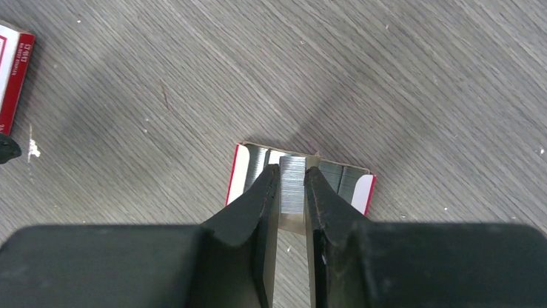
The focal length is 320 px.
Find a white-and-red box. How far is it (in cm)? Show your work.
Pixel: (9, 41)
Edges: (11, 25), (11, 131)
Size in the image = 131 - 25 = 106 px
Physical size ~ 6.2 cm
Distance from the camera = focal length * physical size / size in the image = 320 * 6.2 / 106 = 18.7 cm
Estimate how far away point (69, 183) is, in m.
0.192
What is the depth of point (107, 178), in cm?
18.8
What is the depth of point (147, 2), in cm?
17.3
